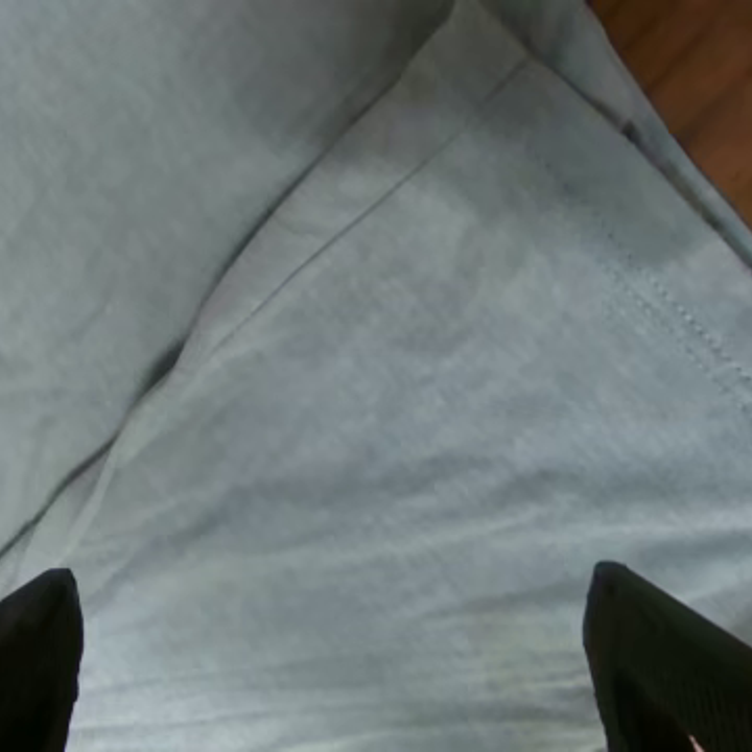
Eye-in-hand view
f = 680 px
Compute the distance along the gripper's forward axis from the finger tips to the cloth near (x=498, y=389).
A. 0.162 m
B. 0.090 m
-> B
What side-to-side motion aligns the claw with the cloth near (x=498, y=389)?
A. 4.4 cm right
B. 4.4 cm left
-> A
